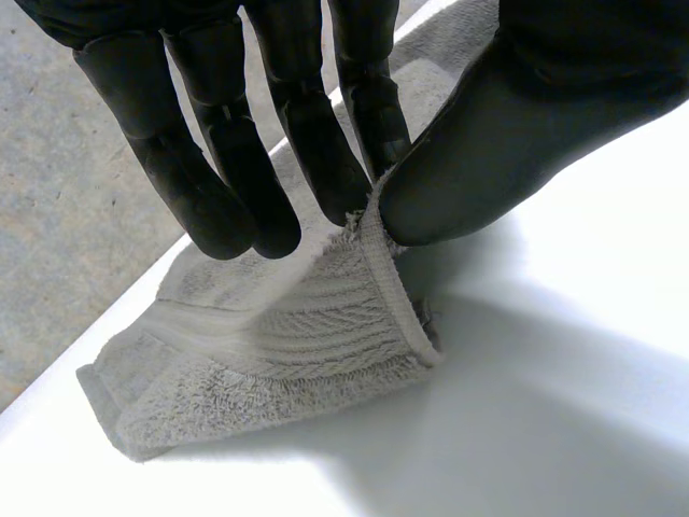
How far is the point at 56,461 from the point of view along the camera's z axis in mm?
334

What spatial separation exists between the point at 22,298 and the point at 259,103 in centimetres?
44.0

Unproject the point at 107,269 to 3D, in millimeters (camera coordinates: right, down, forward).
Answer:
(-342, 11, 603)

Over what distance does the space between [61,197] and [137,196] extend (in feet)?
0.303

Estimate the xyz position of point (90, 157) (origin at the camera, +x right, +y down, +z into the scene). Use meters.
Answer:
(-0.349, -0.143, 0.575)

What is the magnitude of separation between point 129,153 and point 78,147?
0.206 ft

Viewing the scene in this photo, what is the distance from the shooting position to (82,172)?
57.2 cm

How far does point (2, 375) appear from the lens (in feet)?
1.827

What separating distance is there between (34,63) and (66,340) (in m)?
0.368

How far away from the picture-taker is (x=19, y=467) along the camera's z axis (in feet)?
1.230

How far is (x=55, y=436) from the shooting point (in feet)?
1.228

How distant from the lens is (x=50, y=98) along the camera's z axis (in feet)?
1.783

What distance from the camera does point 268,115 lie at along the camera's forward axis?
69.1 cm

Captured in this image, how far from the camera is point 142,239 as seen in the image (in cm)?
62.1

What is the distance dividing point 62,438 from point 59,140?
0.393 metres

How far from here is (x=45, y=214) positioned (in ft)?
1.829

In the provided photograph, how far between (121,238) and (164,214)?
68 mm

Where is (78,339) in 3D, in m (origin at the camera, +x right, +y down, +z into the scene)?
(-0.371, 0.108, 0.581)
